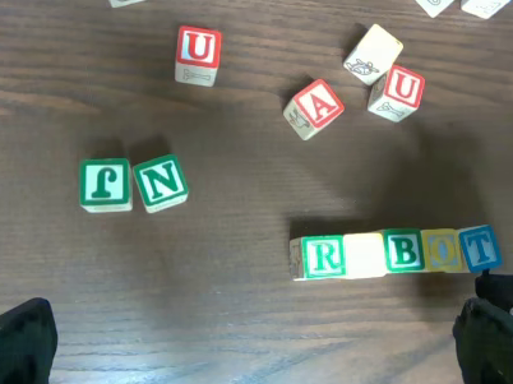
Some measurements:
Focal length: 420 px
<question>Lateral offset, tool tip to the yellow block located at (440, 241), in cm?</question>
<answer>Right by 13.5 cm.</answer>
<question>Lateral offset, tool tip to the green cube located at (105, 188), in cm?</question>
<answer>Left by 9.2 cm.</answer>
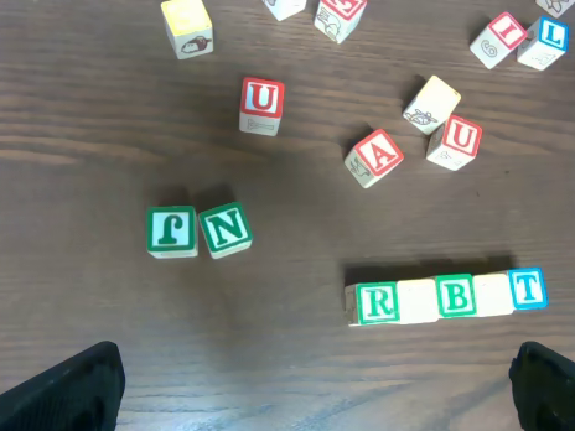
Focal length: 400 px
<question>Lateral offset, tool tip to the green cube located at (171, 228), in cm?</question>
<answer>Left by 9.2 cm.</answer>
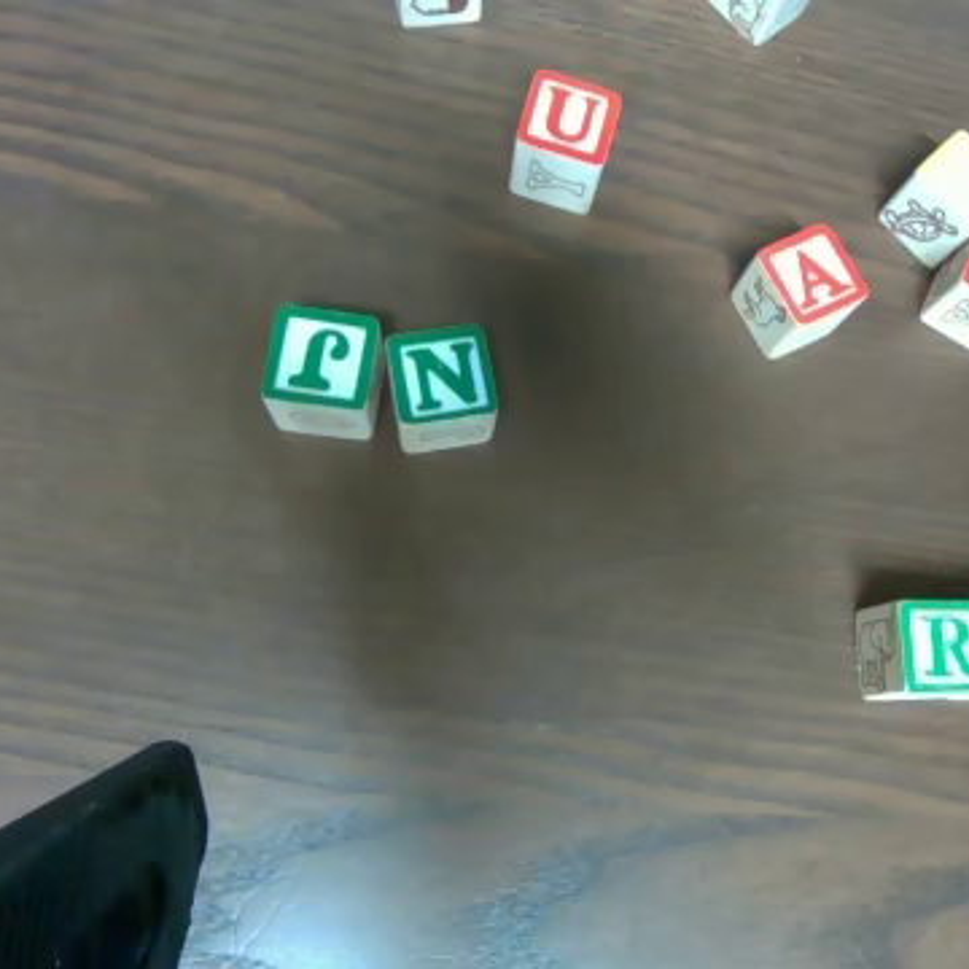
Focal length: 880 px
<question>Lateral offset, tool tip to the block located at (962, 187), in cm?</question>
<answer>Right by 13.1 cm.</answer>
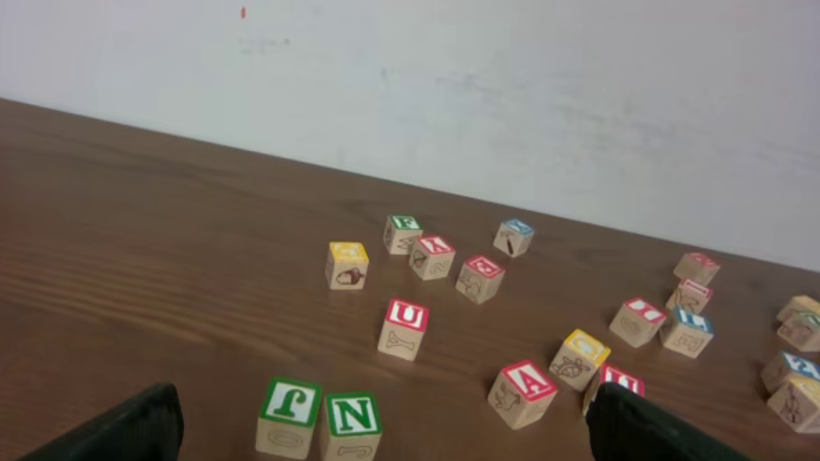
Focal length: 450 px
<question>Lateral offset, tool tip to the block located at (288, 416), in cm?</question>
<answer>Left by 5.0 cm.</answer>
